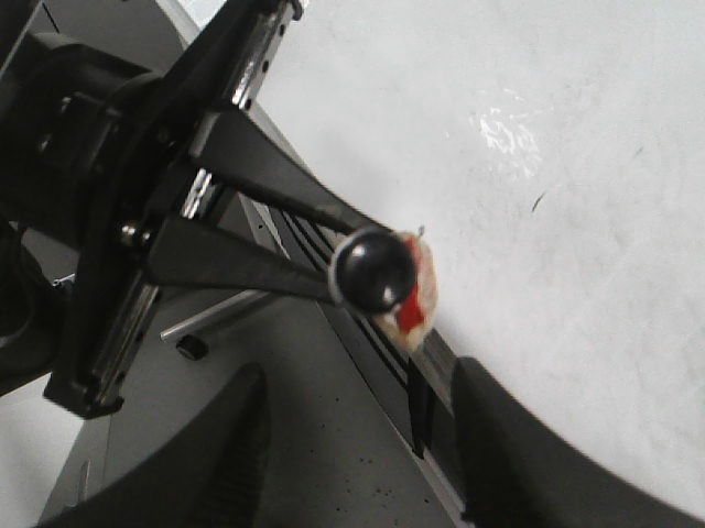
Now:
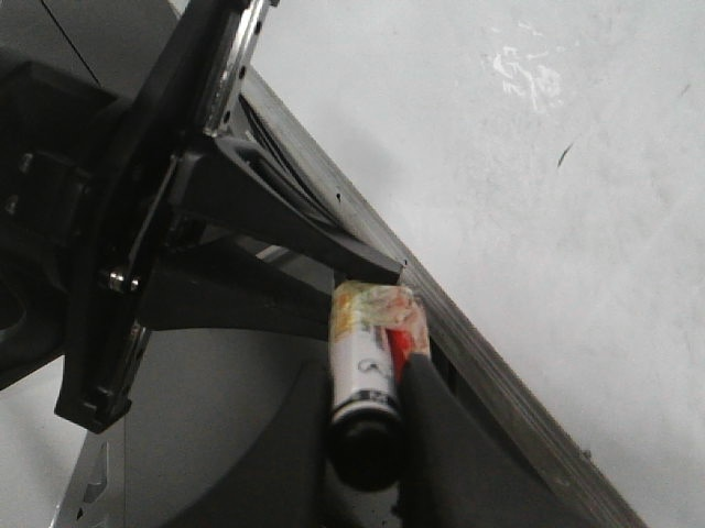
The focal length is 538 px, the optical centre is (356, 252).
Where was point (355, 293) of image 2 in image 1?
moved
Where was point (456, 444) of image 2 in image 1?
on the gripper
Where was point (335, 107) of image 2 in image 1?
[337, 150]
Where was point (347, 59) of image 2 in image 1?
[351, 110]
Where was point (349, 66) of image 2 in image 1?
[353, 115]
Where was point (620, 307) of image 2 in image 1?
[582, 337]
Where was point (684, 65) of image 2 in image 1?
[639, 131]
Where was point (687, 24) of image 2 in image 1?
[643, 98]
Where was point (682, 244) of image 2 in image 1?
[635, 283]
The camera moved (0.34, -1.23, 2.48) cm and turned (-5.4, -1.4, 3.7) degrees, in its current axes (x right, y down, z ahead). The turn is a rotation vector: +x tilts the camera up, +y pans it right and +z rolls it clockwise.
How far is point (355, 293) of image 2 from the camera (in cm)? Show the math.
Match in image 1: it moved, so can't triangulate
Depth ≈ 14.7 cm
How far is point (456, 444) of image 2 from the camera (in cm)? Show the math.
Match in image 1: it moves with the camera, so can't triangulate
Depth ≈ 7.6 cm
